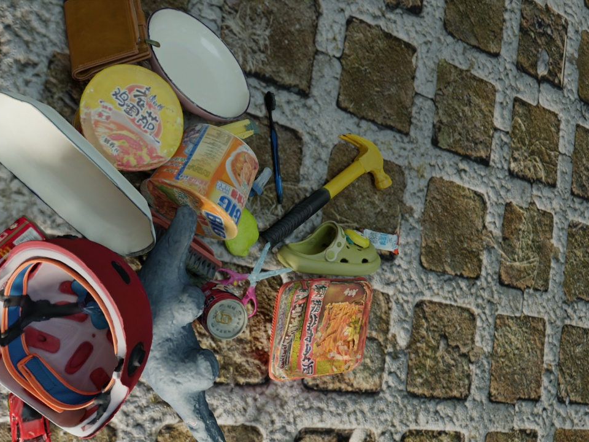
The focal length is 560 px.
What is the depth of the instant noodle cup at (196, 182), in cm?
79.8
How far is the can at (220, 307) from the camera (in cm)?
82.1
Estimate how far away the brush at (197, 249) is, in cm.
81.9
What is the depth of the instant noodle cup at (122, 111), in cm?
75.7
